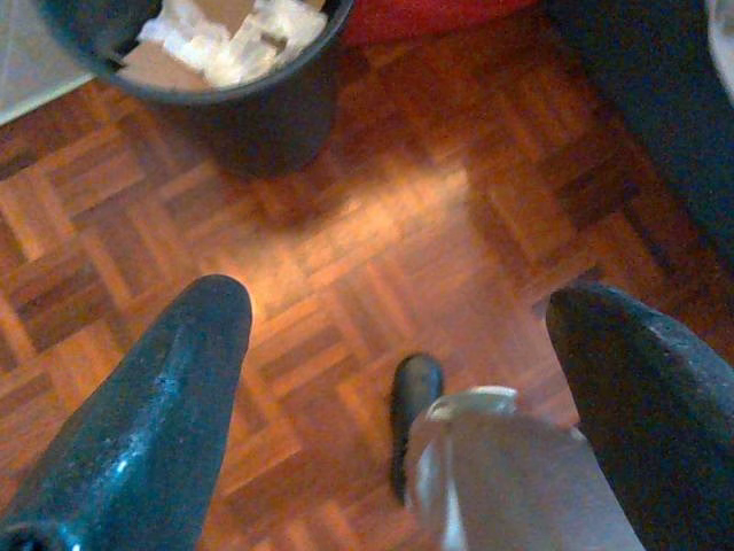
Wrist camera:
### Relative to the spot at pixel (197, 519), how far back does the wooden parquet floor at (380, 219) sit? I need it in inches. Round it.
23

### The spot at pixel (395, 334) is how far from the camera? I need it in inches. Round it.
25

### which of the spot at pixel (172, 463) and the spot at pixel (68, 165) does the camera see from farther away
spot at pixel (68, 165)

### If I'm looking through this camera, how far away is the spot at pixel (178, 210)? I need it in inches. Round it.
26

### How far away from the viewer does the spot at pixel (543, 359) sit? I need it in inches. Round it.
25

